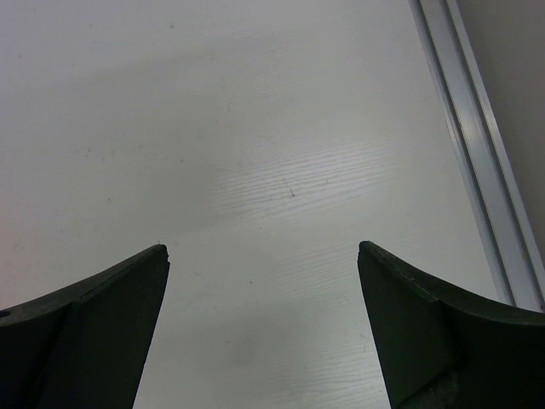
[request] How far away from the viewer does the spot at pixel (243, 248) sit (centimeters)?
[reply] About 34.8 cm
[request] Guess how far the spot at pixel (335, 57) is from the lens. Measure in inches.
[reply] About 14.4 in
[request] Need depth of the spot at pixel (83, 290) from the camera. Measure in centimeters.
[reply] About 9.2 cm
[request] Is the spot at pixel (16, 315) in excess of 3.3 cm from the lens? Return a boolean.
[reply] True
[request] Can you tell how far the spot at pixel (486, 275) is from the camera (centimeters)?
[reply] About 34.2 cm
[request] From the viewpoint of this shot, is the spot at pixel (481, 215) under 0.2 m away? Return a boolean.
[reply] False
